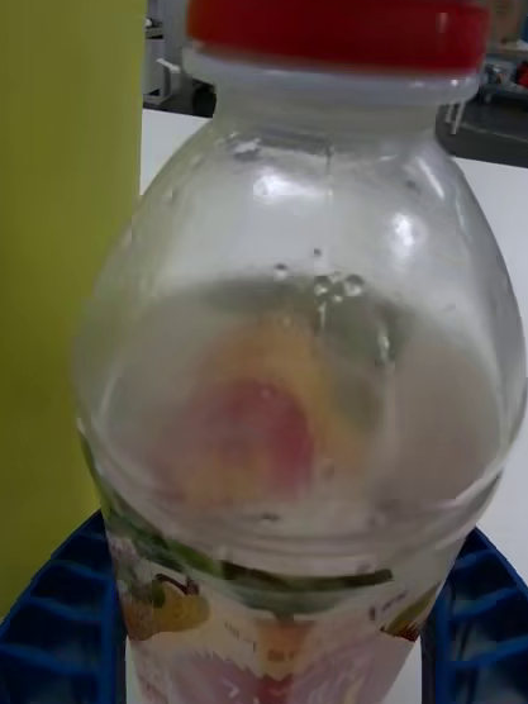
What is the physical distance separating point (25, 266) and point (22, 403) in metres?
0.04

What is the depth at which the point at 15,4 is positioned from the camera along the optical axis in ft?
0.29

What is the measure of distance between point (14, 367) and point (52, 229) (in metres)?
0.04

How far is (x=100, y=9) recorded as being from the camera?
0.10 meters

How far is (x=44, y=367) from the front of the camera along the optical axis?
0.13m

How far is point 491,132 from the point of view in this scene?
152.12 inches

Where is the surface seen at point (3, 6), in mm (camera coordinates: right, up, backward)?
(-46, 61, -86)

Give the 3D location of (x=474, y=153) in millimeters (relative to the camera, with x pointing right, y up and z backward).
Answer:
(1462, 1380, -3392)

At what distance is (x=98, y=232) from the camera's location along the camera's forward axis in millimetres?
129

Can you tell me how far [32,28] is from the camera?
3.60 inches

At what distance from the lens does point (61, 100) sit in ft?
0.34

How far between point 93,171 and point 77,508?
12.2 centimetres

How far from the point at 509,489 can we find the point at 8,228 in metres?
0.24

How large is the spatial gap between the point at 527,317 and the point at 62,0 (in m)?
0.36

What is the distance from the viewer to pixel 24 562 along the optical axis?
176 mm

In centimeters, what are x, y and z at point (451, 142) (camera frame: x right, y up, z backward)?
(139.5, 156.2, -363.2)

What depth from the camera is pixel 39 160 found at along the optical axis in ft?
0.34
